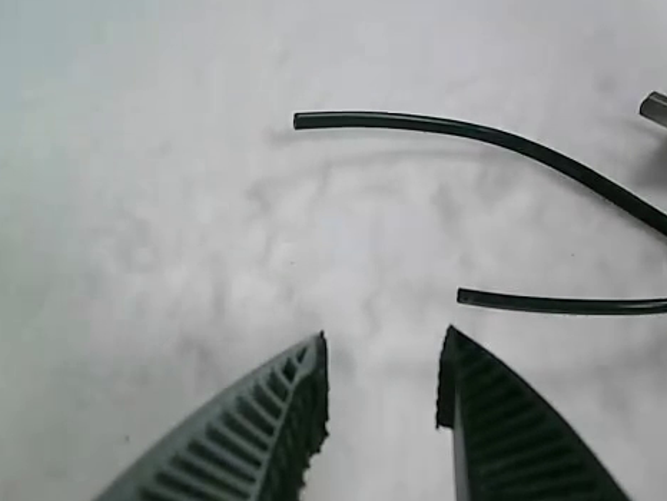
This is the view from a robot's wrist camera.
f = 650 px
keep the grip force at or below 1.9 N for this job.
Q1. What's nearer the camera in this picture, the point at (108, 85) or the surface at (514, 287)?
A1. surface at (514, 287)

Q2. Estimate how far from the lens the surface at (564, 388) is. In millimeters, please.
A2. 151

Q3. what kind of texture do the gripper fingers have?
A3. they have a row of raised ridges with grooves between them.

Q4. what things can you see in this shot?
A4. two dark cable-like strands, gripper fingers, part of a grey object

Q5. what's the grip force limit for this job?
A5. 1.9 N

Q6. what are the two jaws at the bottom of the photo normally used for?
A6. they're used for gripping and picking things up.

